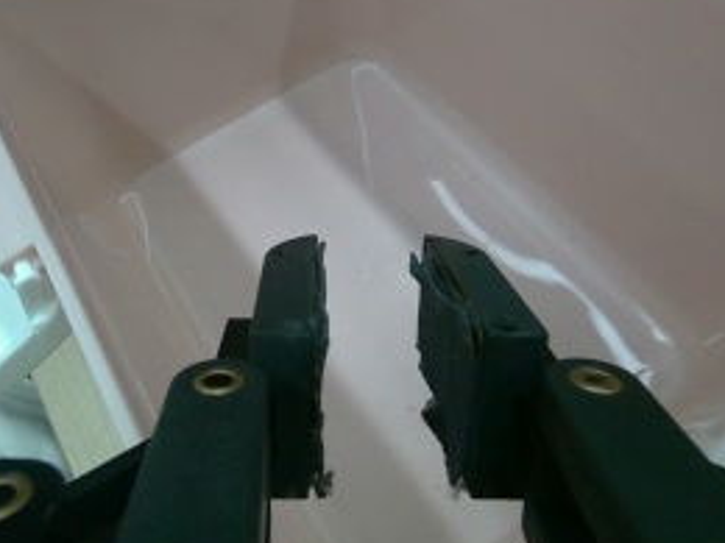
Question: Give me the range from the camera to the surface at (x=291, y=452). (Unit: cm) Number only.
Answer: 7.8

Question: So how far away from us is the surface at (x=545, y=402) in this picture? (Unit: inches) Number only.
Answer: 2.8

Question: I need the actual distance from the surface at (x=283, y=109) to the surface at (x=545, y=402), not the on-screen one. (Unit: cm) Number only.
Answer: 24.2

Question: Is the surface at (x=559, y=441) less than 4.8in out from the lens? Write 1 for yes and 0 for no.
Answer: 1

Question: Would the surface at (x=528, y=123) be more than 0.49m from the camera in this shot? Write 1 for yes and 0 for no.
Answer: 0

